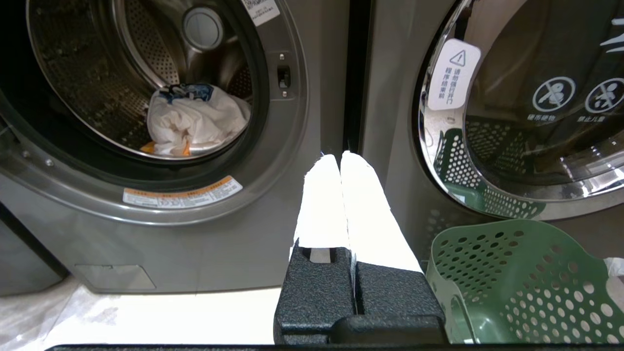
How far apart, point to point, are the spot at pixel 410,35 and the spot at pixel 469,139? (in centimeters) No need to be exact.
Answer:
20 cm
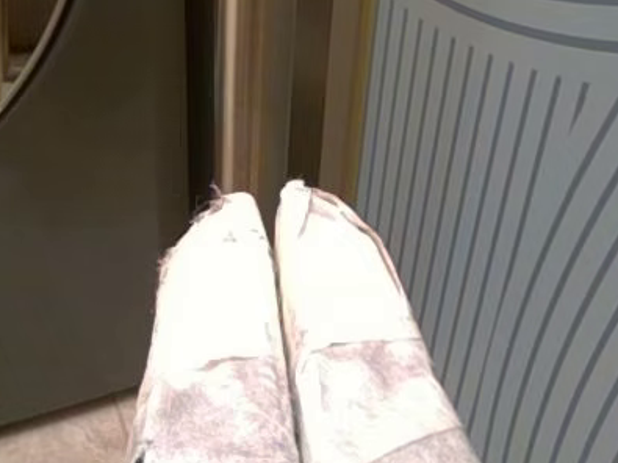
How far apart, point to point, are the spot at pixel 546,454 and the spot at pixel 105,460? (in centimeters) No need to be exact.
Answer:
66 cm
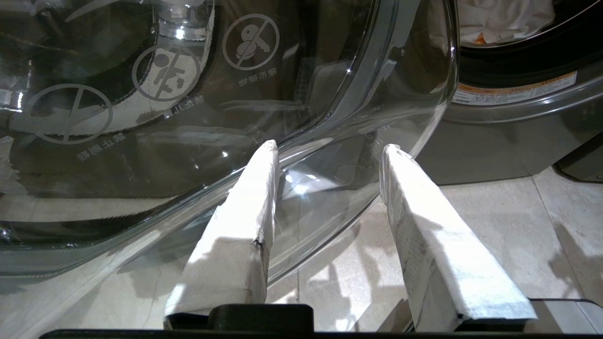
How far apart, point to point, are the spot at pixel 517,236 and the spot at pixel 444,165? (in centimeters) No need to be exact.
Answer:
28 cm
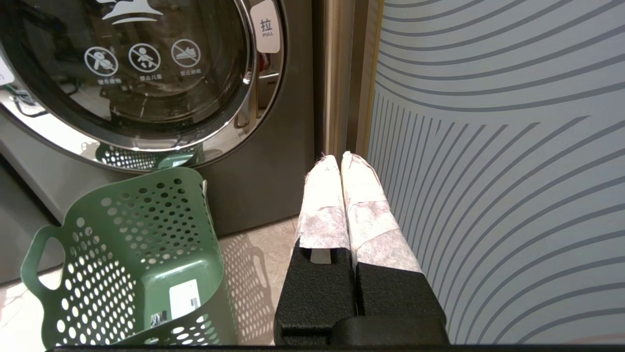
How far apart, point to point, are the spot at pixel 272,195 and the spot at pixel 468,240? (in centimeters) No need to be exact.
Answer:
68 cm
